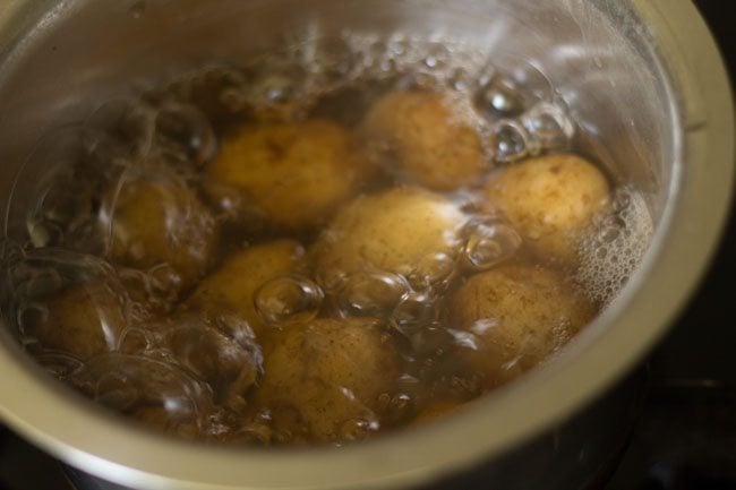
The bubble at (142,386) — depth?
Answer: 40.3 cm
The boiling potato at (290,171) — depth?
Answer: 46.3 cm
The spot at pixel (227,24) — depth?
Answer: 49.5 cm
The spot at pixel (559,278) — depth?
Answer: 42.7 cm
